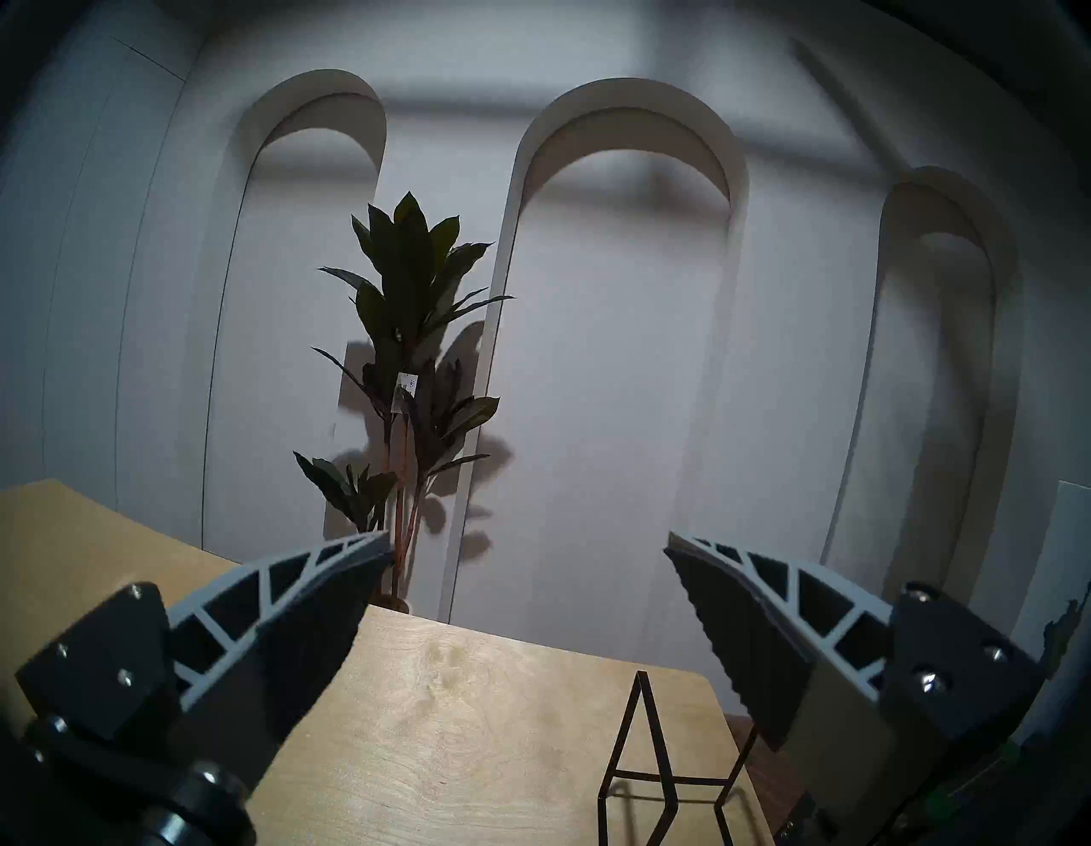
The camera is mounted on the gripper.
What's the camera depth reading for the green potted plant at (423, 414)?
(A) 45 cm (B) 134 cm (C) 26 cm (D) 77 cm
(B) 134 cm

